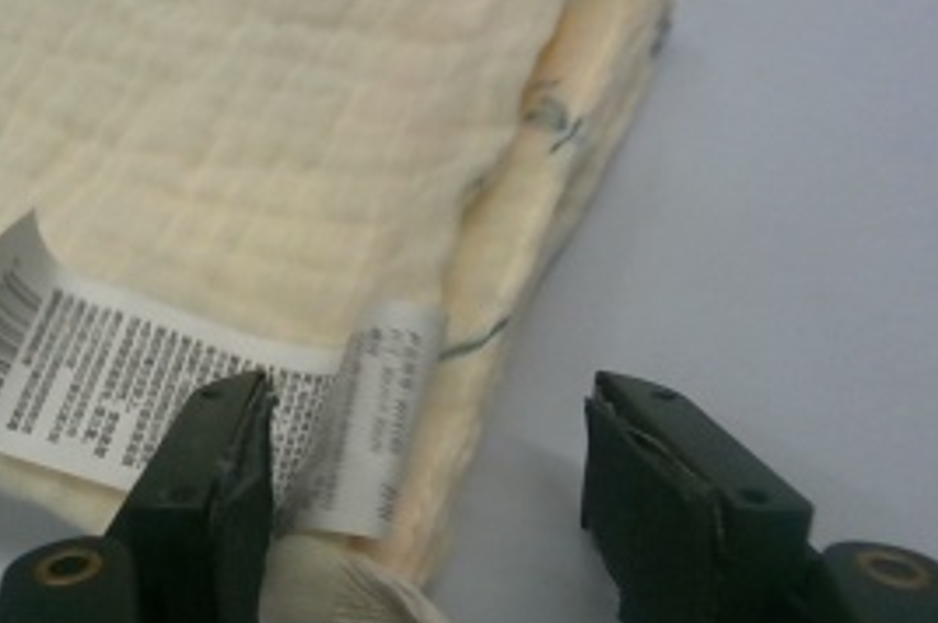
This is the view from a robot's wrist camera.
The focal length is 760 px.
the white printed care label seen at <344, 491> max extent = 32mm
